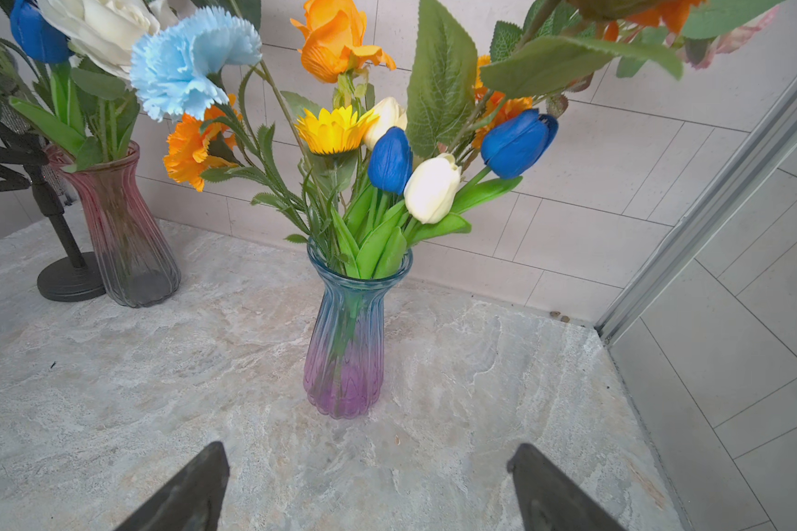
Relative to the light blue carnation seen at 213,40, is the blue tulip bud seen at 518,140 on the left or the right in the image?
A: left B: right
B
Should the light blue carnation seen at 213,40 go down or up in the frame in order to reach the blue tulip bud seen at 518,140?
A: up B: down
B
